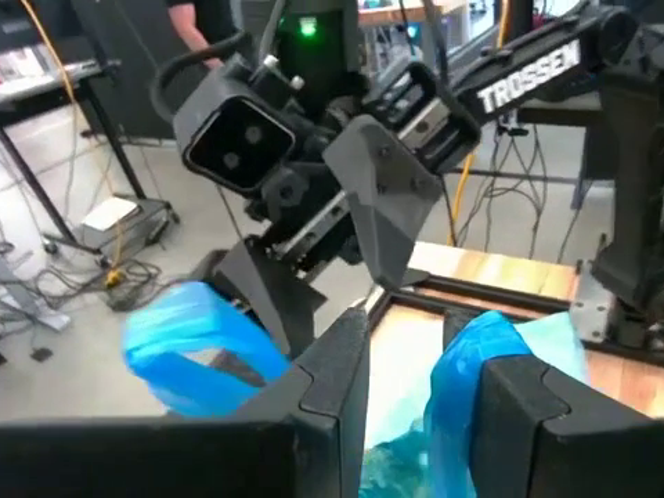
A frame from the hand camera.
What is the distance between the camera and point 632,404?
I'd say 20.3 in.
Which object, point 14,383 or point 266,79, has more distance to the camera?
The more distant is point 14,383.
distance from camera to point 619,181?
Depth: 18.1 in.
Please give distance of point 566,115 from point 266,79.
approx 29.5 in
